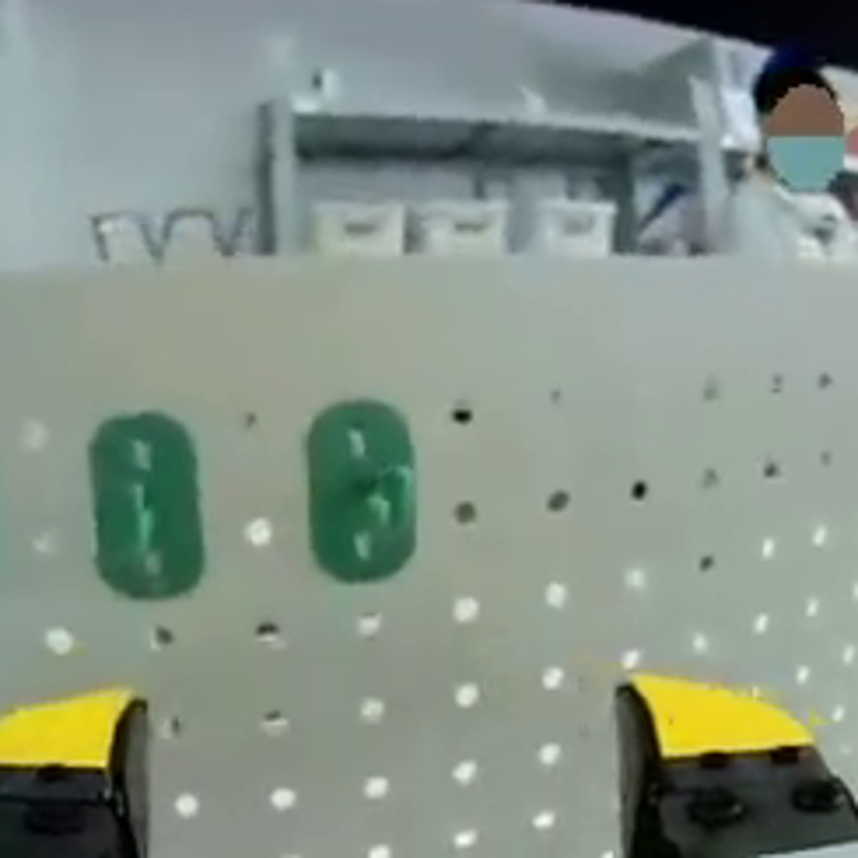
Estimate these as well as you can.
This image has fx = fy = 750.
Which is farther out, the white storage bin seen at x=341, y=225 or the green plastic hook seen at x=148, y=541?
When the white storage bin seen at x=341, y=225 and the green plastic hook seen at x=148, y=541 are compared by camera distance, the farther is the white storage bin.
